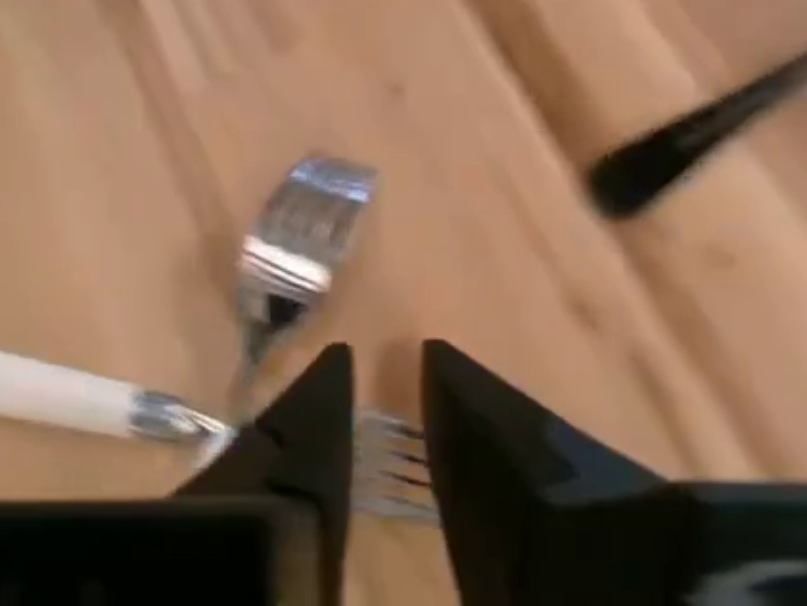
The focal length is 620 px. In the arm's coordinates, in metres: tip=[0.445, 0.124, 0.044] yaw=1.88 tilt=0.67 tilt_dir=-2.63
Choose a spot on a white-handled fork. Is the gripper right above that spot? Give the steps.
White-handled fork: pixel (12, 386)
Spot straight below the gripper: (402, 392)
Offset right in the image ≈ -0.103 m
Offset up in the image ≈ 0.002 m
Image right, in the arm's axes = (cos(yaw), sin(yaw)) = (cos(1.88), sin(1.88)) = (-0.304, 0.953)
Image up, in the arm's axes = (-sin(yaw), cos(yaw)) = (-0.953, -0.304)
Move = offset right · image right + offset up · image up = -0.103 · (-0.304, 0.953) + 0.002 · (-0.953, -0.304) = (0.029, -0.099) m
Target = tip + move = (0.445, 0.124) + (0.029, -0.099) = (0.474, 0.025) m
Length of the move = √(0.029² + (-0.099)²) = 0.103 m
Lined up (within 0.02 m)? 0.103 ≥ 0.02, so no
